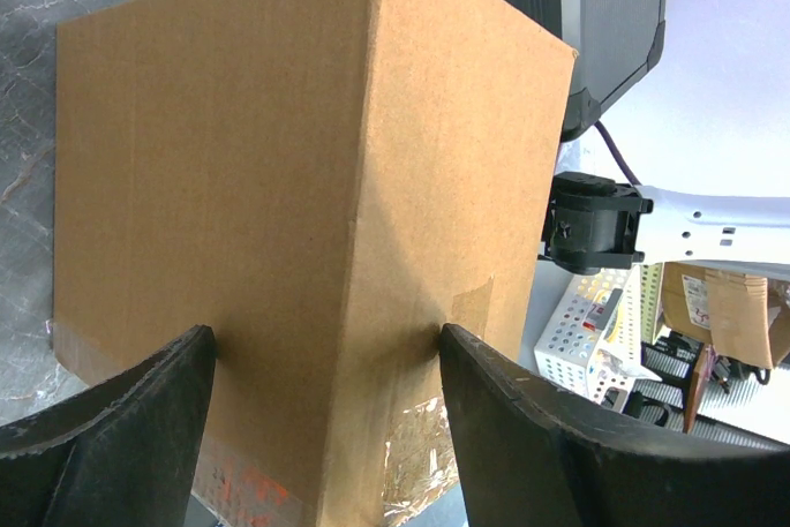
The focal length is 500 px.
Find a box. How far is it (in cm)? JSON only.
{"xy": [307, 132], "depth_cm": 11.4}
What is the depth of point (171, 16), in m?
0.148
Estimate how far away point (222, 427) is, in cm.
14.6
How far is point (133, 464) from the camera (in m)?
0.086
